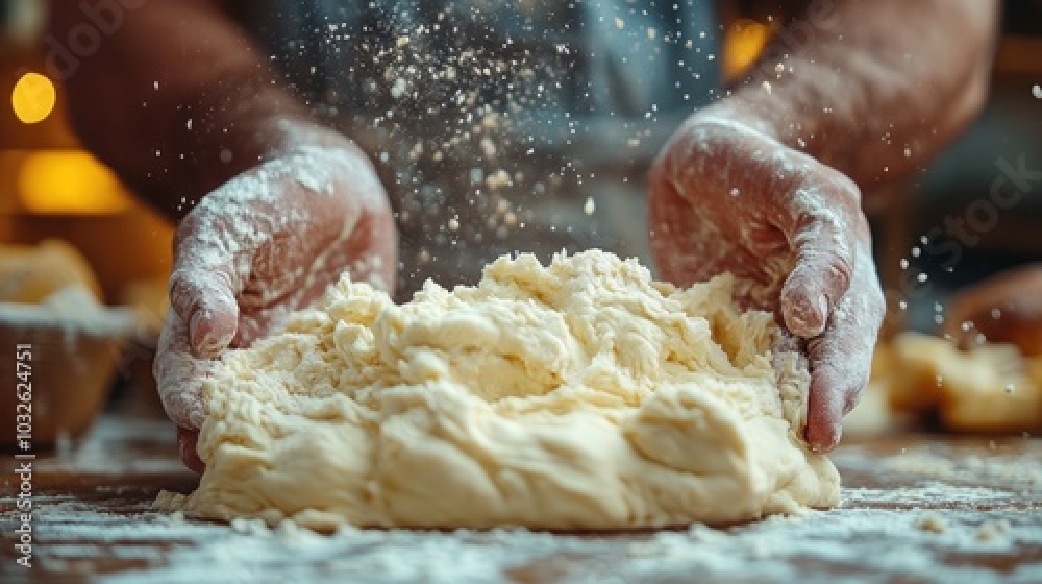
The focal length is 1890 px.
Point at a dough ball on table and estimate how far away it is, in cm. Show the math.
Position in the image: (515, 407)
Edge pixels: (203, 426), (803, 401)
Span in the image = √((803 - 203)² + (426 - 401)²) = 601 px
Physical span ≈ 29.0 cm
Distance = focal length × physical span / span in the image = 1890 × 29.0 / 601 = 91.2 cm
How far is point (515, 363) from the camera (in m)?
0.919
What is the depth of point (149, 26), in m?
1.269
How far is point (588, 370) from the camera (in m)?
0.924
